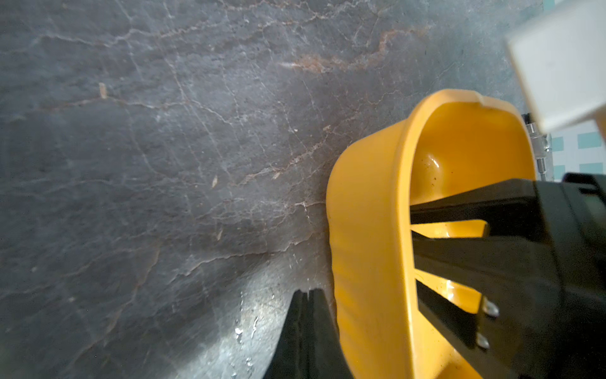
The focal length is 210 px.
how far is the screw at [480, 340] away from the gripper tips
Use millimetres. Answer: The gap is 89 mm.
